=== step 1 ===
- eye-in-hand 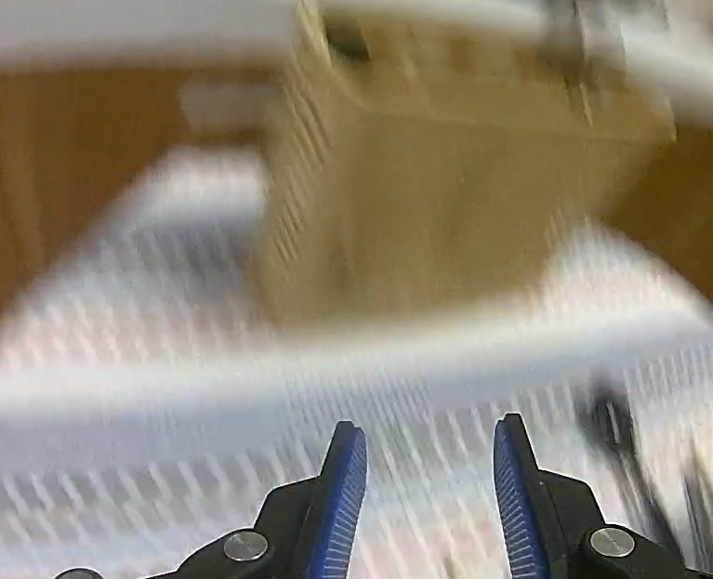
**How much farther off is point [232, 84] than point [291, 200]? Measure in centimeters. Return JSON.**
{"value_cm": 12.7}

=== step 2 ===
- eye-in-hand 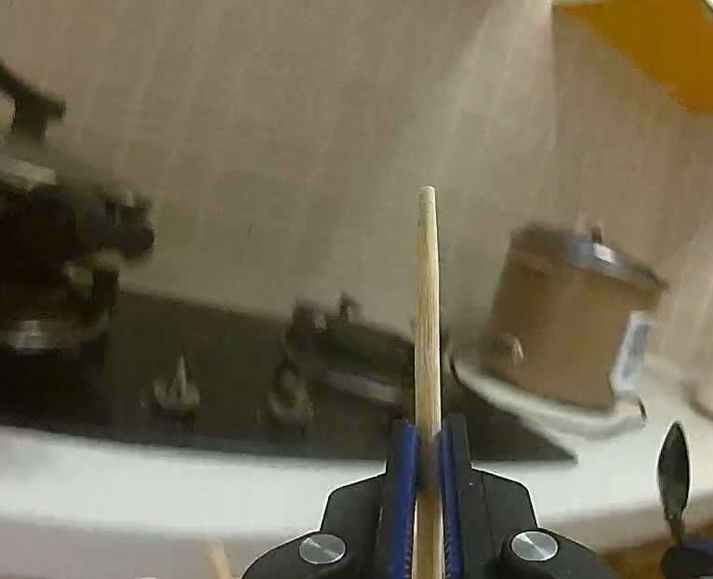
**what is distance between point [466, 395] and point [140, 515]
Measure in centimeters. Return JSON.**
{"value_cm": 48.3}

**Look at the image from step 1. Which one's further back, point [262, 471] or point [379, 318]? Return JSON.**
{"value": "point [379, 318]"}

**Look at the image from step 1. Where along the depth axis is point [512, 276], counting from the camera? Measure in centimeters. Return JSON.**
{"value_cm": 33.7}

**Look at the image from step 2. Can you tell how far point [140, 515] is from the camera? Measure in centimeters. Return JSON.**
{"value_cm": 30.3}

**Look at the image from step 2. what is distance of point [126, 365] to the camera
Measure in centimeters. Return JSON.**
{"value_cm": 50.1}

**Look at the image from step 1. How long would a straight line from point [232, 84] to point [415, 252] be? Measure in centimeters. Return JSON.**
{"value_cm": 18.7}

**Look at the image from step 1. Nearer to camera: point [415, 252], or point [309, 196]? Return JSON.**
{"value": "point [309, 196]"}

